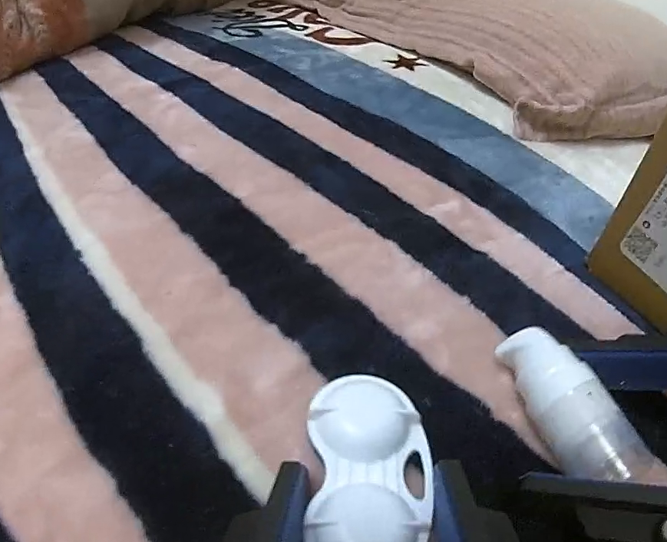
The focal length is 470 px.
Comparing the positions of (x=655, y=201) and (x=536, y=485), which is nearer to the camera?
(x=536, y=485)

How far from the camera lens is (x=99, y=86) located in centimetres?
31.2

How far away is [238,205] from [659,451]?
198mm

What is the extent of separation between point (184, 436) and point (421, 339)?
8.5 centimetres

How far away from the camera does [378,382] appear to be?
13.2cm

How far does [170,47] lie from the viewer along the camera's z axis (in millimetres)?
383

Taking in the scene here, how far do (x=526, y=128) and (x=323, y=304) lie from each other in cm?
22.3

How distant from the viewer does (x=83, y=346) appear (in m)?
0.140

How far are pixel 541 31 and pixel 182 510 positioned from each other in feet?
1.285

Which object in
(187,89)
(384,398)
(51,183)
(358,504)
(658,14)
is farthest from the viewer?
(658,14)

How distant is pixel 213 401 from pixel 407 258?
98mm

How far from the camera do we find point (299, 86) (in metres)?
0.320

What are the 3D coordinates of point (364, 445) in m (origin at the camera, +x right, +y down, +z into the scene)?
(0.008, 0.046, 0.118)

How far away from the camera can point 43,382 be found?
0.127 meters

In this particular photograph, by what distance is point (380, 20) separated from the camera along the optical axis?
428mm

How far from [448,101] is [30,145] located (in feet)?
0.937

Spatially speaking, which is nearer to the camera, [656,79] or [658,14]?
[656,79]

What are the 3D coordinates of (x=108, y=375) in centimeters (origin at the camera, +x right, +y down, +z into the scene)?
(-7.1, 3.0, 13.3)

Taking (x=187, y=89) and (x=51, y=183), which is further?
(x=187, y=89)

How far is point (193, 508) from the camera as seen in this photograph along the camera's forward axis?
4.21 inches

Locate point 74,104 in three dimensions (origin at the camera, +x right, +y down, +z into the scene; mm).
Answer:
(-185, -127, 288)

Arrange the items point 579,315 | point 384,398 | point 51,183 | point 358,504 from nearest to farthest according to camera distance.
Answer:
point 358,504 → point 384,398 → point 579,315 → point 51,183

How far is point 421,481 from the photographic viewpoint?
0.118 m
